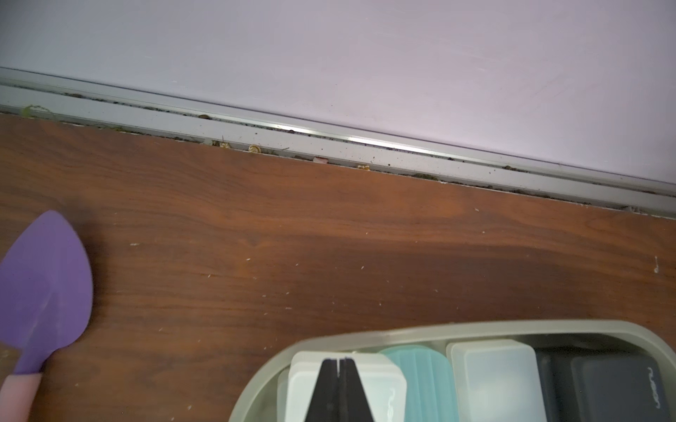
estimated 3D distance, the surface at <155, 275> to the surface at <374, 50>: 25.5 centimetres
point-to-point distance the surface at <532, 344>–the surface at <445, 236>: 11.2 centimetres
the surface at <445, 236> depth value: 25.4 centimetres
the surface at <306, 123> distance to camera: 26.3 centimetres
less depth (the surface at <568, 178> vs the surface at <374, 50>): The surface at <374, 50>
